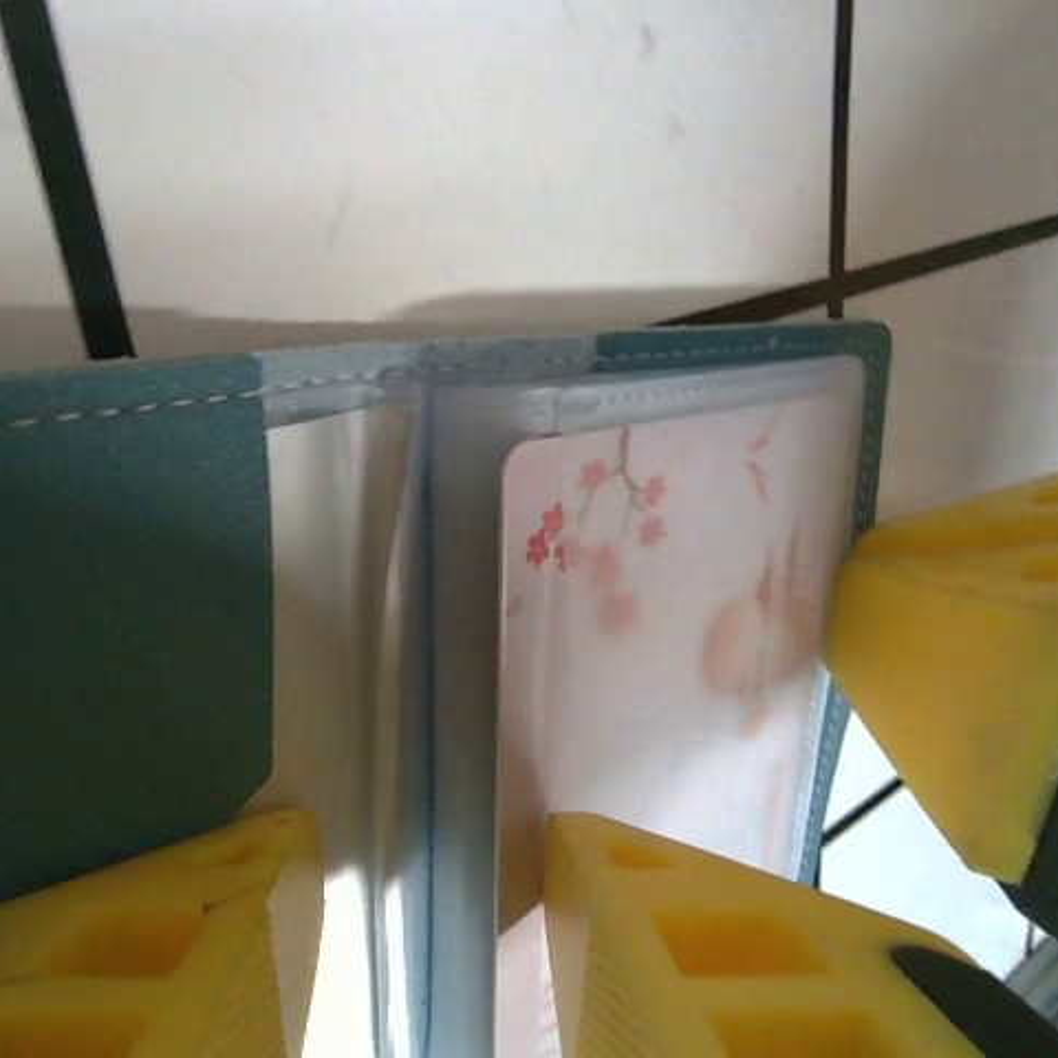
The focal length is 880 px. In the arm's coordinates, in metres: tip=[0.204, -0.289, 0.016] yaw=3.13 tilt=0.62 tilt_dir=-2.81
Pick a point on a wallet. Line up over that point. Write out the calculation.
Wallet: pixel (428, 594)
Where the gripper would land: (429, 851)
Error right in the image ≈ 0.002 m
Error up in the image ≈ 0.028 m
Image right, in the arm's axes = (cos(yaw), sin(yaw)) = (cos(3.13), sin(3.13)) = (-1.000, 0.012)
Image up, in the arm's axes = (-sin(yaw), cos(yaw)) = (-0.012, -1.000)
Move = error right × image right + error up × image up = 0.002 × (-1.000, 0.012) + 0.028 × (-0.012, -1.000) = (-0.002, -0.028) m
Goal = tip + move = (0.204, -0.289) + (-0.002, -0.028) = (0.202, -0.317) m
Distance to move = √((-0.002)² + (-0.028)²) = 0.028 m
Lined up to begin with (within 0.02 m)? 0.028 ≥ 0.02, so no
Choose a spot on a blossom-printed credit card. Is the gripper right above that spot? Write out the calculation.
Blossom-printed credit card: pixel (673, 545)
Where the gripper would land: (429, 851)
Error right in the image ≈ 0.028 m
Error up in the image ≈ 0.030 m
Image right, in the arm's axes = (cos(yaw), sin(yaw)) = (cos(3.13), sin(3.13)) = (-1.000, 0.012)
Image up, in the arm's axes = (-sin(yaw), cos(yaw)) = (-0.012, -1.000)
Move = error right × image right + error up × image up = 0.028 × (-1.000, 0.012) + 0.030 × (-0.012, -1.000) = (-0.028, -0.030) m
Goal = tip + move = (0.204, -0.289) + (-0.028, -0.030) = (0.176, -0.319) m
Distance to move = √((-0.028)² + (-0.030)²) = 0.041 m
Lined up (within 0.02 m)? 0.041 ≥ 0.02, so no
